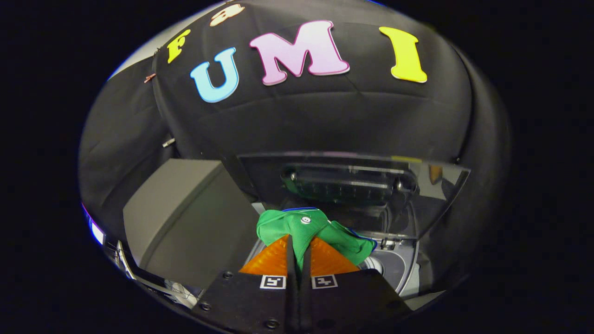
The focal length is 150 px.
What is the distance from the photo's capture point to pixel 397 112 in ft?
1.720

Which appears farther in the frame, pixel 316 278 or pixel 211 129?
pixel 211 129

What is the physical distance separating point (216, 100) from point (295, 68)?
54.4cm

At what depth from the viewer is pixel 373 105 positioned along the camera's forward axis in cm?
54.7

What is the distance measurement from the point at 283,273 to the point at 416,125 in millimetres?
780

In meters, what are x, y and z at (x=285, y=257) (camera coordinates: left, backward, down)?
(0.012, -0.096, 0.072)

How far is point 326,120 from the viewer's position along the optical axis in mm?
678

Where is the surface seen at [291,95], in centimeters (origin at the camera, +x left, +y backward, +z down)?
(4.9, -63.2, -41.9)

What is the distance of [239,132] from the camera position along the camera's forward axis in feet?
2.890

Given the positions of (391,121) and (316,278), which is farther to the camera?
(391,121)

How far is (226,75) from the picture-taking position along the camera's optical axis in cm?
60.0

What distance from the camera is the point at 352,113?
0.610 metres

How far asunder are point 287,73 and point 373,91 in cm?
38.9

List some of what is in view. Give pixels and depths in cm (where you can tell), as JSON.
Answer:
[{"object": "green garment", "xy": [316, 232]}, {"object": "transparent lid", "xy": [352, 181]}, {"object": "open washing machine drum", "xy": [389, 265], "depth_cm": 24.3}, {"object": "grey box", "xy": [185, 218]}]

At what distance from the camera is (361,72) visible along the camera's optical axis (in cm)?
45.3

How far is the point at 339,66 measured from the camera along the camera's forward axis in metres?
0.463

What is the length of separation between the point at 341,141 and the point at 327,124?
0.124 meters

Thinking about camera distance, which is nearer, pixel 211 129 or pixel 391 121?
pixel 391 121
